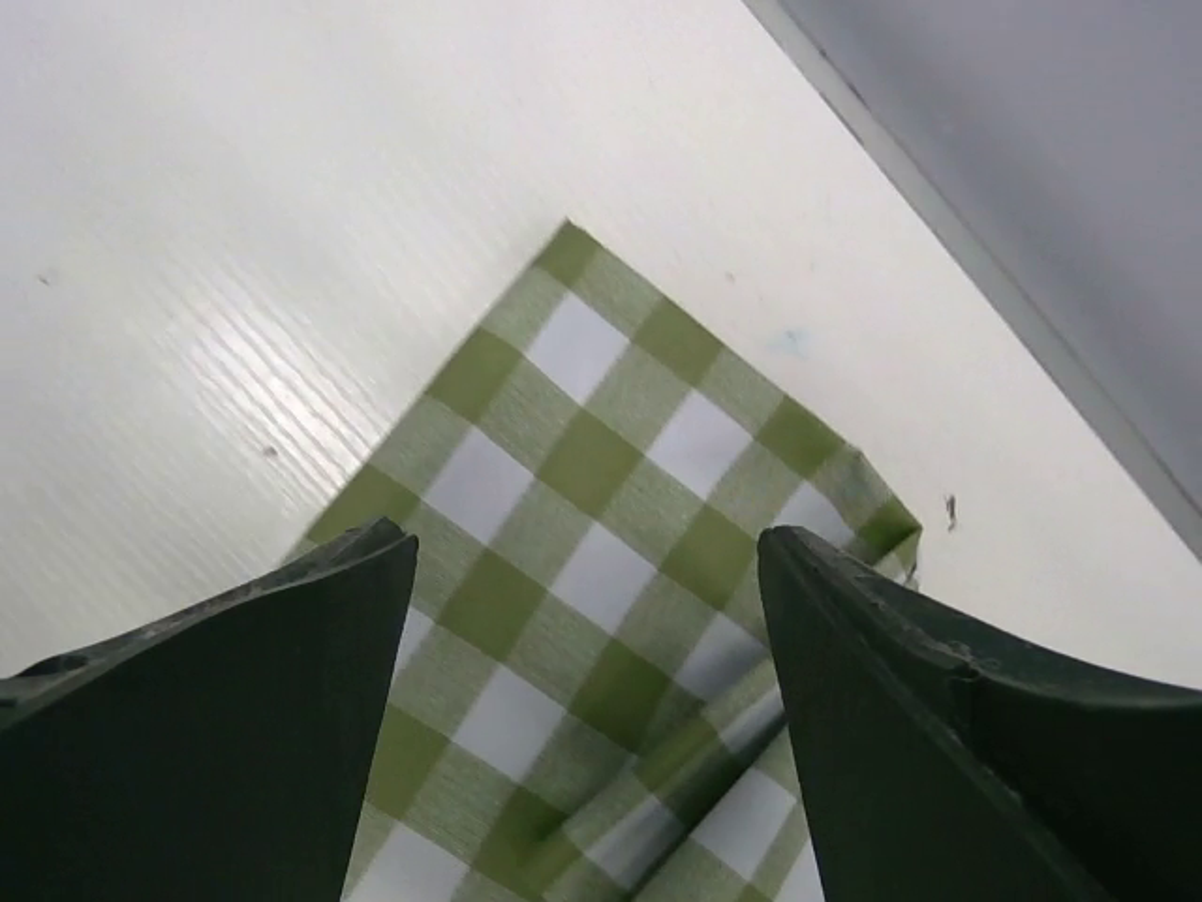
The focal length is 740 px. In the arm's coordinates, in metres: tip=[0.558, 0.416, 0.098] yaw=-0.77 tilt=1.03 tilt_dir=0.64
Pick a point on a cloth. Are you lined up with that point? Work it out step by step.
Cloth: at (586, 474)
Going straight down, the gripper lands at: (538, 549)
Offset right in the picture: about 0.014 m
Offset up in the picture: about 0.021 m
Picture right, in the arm's axes = (cos(yaw), sin(yaw)) = (cos(-0.77), sin(-0.77)) = (0.718, -0.696)
Picture up, in the arm's axes = (-sin(yaw), cos(yaw)) = (0.696, 0.718)
Move = offset right * picture right + offset up * picture up = 0.014 * (0.718, -0.696) + 0.021 * (0.696, 0.718) = (0.025, 0.005) m
New position = tip + move = (0.558, 0.416) + (0.025, 0.005) = (0.583, 0.421) m
Distance to move = sqrt(0.025^2 + 0.005^2) = 0.025 m
Lined up (within 0.02 m)? 0.025 >= 0.02, so no
